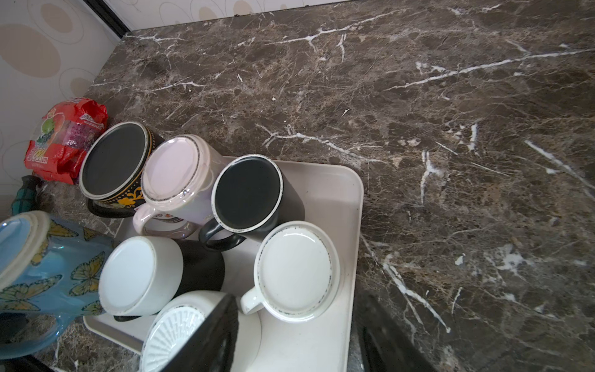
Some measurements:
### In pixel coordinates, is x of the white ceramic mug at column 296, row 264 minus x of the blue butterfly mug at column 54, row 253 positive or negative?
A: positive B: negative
A

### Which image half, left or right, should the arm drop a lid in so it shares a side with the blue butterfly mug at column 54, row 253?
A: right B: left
B

